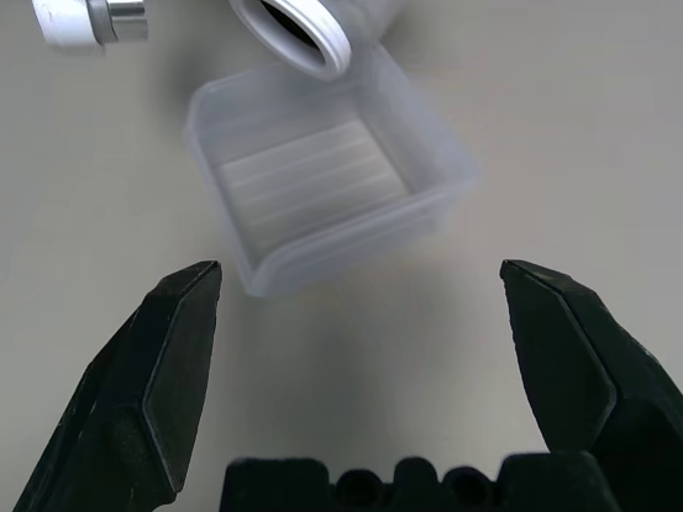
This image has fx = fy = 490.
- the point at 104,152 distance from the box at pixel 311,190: 4.6 in
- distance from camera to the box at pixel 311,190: 9.6 in
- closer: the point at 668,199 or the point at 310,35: The point at 310,35
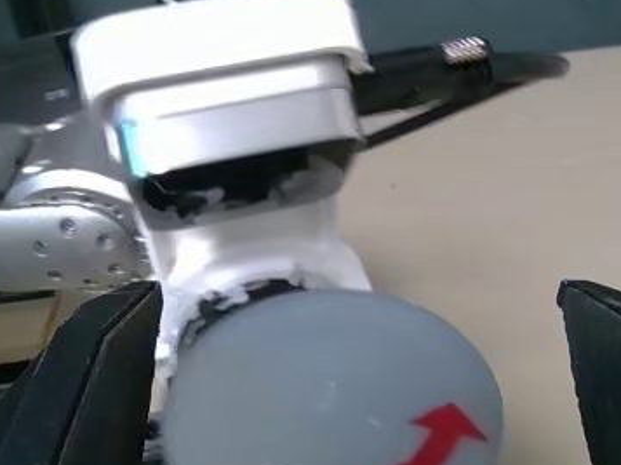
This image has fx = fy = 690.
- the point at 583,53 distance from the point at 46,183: 25.5 in
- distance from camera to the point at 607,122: 22.8 in
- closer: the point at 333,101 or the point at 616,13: The point at 333,101
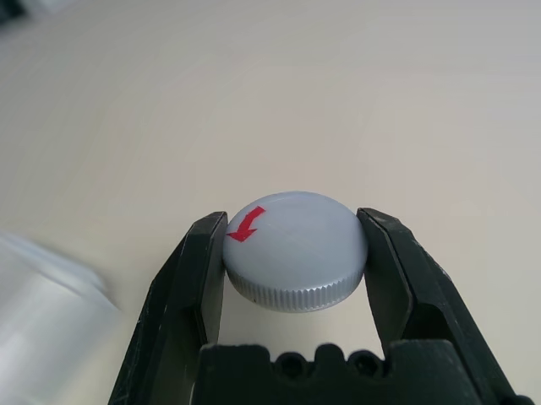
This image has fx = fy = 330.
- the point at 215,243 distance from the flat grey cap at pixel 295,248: 1.0 in
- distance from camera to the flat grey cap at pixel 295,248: 4.3 in
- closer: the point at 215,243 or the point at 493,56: The point at 215,243
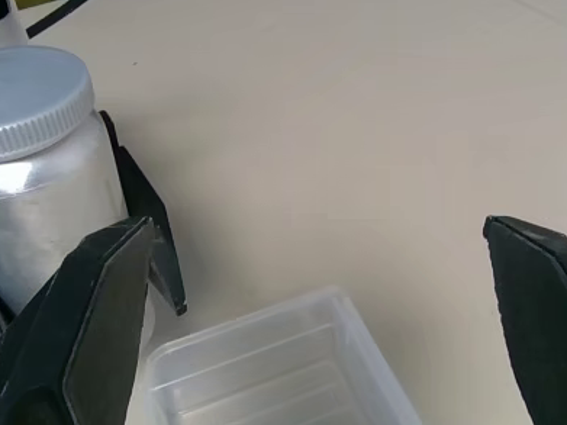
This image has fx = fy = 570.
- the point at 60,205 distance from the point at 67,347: 3.6 in
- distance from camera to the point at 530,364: 4.0 in
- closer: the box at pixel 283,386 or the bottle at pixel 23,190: The bottle
